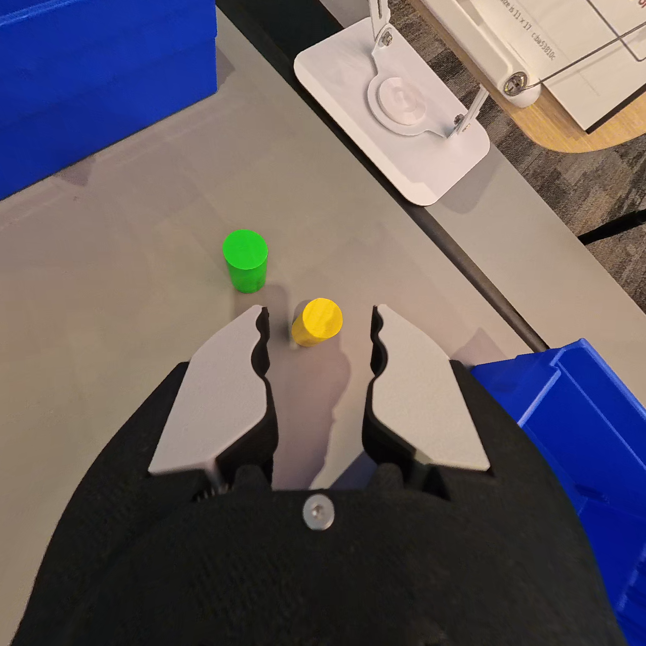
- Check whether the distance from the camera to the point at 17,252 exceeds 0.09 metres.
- yes
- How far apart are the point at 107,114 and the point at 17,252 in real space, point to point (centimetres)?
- 13.1 centimetres
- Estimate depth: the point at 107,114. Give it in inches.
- 8.6 inches
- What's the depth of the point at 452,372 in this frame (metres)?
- 0.087 metres
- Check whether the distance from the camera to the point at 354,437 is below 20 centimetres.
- no
